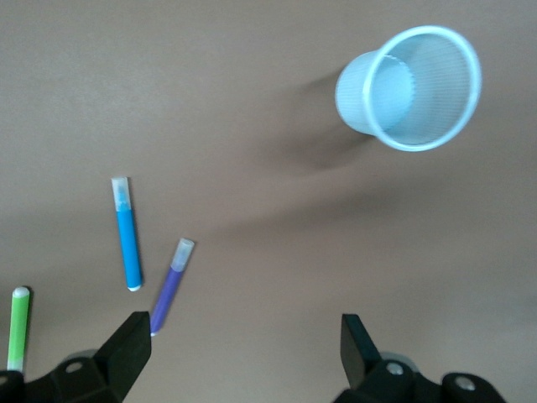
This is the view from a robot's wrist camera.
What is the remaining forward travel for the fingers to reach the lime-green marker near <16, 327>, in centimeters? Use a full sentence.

In the gripper's forward direction, the gap from the tips to the lime-green marker near <16, 327> measures 21.0 cm.

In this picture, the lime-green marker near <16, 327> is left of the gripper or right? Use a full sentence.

To reach the lime-green marker near <16, 327>, the hand has to go left.

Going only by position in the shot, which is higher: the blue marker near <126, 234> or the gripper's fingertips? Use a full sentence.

In the shot, the blue marker near <126, 234> appears higher than the gripper's fingertips.

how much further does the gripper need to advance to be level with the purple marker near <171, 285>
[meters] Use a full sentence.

Looking down the gripper's axis, the fingertips are behind the purple marker near <171, 285> by 0.210 m.

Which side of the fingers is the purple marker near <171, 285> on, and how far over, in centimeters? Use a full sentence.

Taken left-right from the claw, the purple marker near <171, 285> is located 10.3 cm left.

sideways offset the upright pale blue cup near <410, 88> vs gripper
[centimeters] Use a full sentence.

Lining my fingers up with the upright pale blue cup near <410, 88> takes a sideways move of 15.7 cm right.

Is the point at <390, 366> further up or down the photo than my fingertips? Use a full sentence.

In the photo, the point at <390, 366> appears further down.

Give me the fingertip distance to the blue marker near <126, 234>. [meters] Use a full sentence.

Right now, the blue marker near <126, 234> is 0.243 m from the gripper tips.

